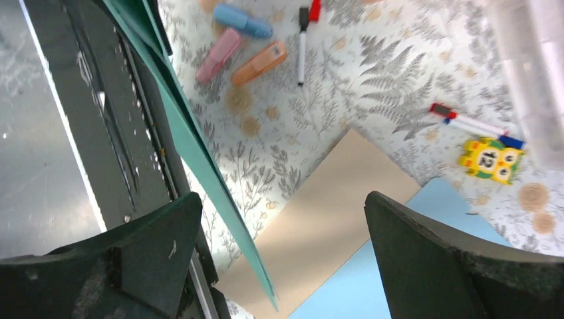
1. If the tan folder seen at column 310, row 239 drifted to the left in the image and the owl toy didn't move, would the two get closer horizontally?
no
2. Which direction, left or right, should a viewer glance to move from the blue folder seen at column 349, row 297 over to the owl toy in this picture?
right
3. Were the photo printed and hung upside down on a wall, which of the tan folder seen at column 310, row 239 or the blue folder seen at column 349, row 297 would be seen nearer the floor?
the tan folder
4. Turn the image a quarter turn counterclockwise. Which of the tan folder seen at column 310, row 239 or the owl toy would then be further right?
the tan folder
